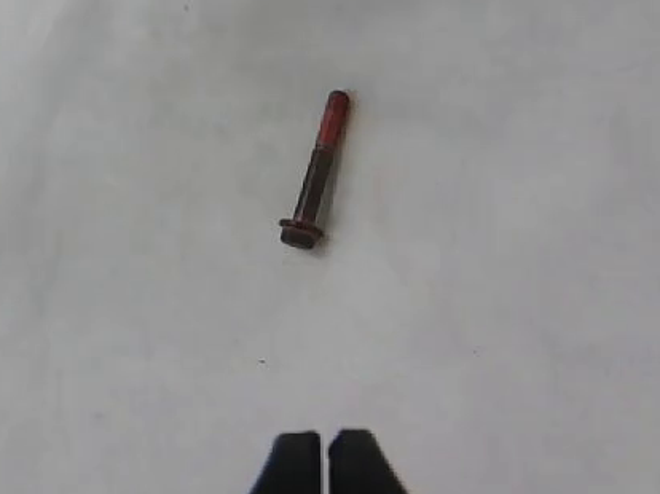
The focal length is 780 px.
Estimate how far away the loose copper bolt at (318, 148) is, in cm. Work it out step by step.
Real span ≈ 7.0 cm
Endpoints: (297, 246), (330, 95)
Span in the image = √((330 − 297)² + (246 − 95)²) = 155 px
Depth = focal length × real span / span in the image = 780 × 7.0 / 155 = 35.2 cm
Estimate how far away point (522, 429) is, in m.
0.30
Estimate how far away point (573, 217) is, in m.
0.30
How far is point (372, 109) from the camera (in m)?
0.35
